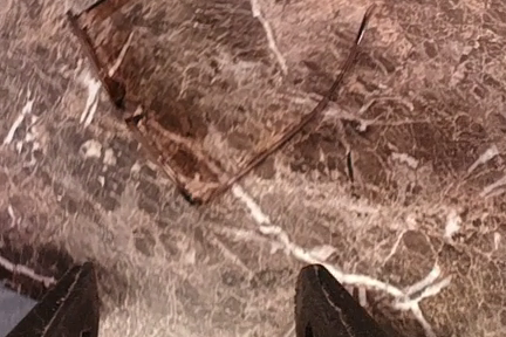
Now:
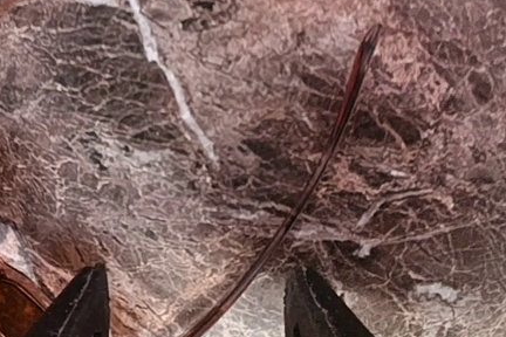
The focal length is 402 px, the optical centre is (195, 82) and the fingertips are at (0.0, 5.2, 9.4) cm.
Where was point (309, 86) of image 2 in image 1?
[339, 37]
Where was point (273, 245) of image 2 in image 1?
[312, 118]
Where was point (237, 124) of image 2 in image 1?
[299, 51]
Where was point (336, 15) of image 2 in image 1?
[356, 5]
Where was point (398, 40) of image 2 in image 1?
[387, 21]
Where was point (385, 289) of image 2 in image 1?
[375, 153]
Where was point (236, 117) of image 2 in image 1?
[299, 48]
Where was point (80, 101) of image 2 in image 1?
[209, 32]
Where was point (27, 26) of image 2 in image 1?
out of view
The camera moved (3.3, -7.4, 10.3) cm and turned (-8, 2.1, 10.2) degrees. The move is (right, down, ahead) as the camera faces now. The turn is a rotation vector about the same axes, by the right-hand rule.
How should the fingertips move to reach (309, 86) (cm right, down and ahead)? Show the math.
Same point in image 1: (339, 37)
Lens distortion: small
Corrected for the turn = (339, 37) rotated by (8, -2.1, -10.2) degrees = (311, -44)
Disparity in y = -44 - 86 = -130 px
Pixels from centre = -44 - 82 = -126 px
Depth = (focal length · move down - pixels from centre · move ahead) / disparity = (402 · (-7.4) - (-126) · 10.3) / (-130) = (-2974.8 - (-1297.8)) / (-130) = -1677 / (-130) = 12.9 cm
Right of the camera = (x - centre x) · depth / focal length = (309 - 195) · 12.9 / 402 = 3.7 cm
Down from the camera = (y - centre y) · depth / focal length = (86 - 82) · 12.9 / 402 = 0.1 cm
Offset = (right, down, depth) - fingertips = (3.7, 0.1, 12.9) - (0.0, 5.2, 9.4) = (3.7, -5.1, 3.5) cm
Between the fingers? no
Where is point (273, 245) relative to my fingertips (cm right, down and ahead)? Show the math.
Same point in image 1: (312, 118)
Lens distortion: large, but it mostly cancels out here
Corrected for the turn = (312, 118) rotated by (8, -2.1, -10.2) degrees = (296, 42)
Disparity in y = 42 - 245 = -203 px
Pixels from centre = 42 - 82 = -40 px
Depth = (focal length · move down - pixels from centre · move ahead) / disparity = (402 · (-7.4) - (-40) · 10.3) / (-203) = (-2974.8 - (-412)) / (-203) = -2562.8 / (-203) = 12.6 cm
Right of the camera ≈ 2.6 cm
Down from the camera ≈ 5.5 cm
Offset = (right, down, depth) - fingertips = (2.6, 5.5, 12.6) - (0.0, 5.2, 9.4) = (2.6, 0.3, 3.2) cm
Between the fingers? no
